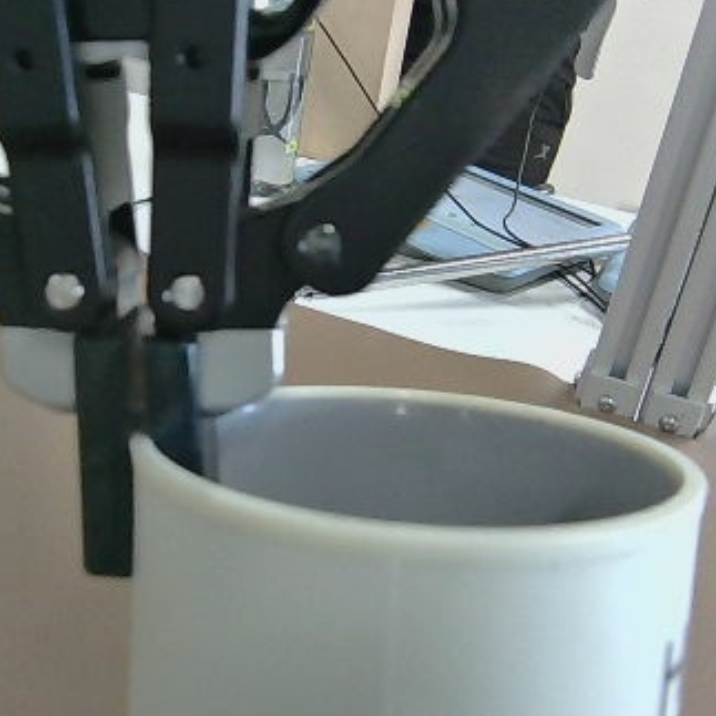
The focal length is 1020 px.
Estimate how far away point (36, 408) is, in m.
0.520
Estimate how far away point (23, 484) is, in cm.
46.4
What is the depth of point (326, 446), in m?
0.162
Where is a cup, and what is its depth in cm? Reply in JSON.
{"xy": [408, 628], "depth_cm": 10.4}
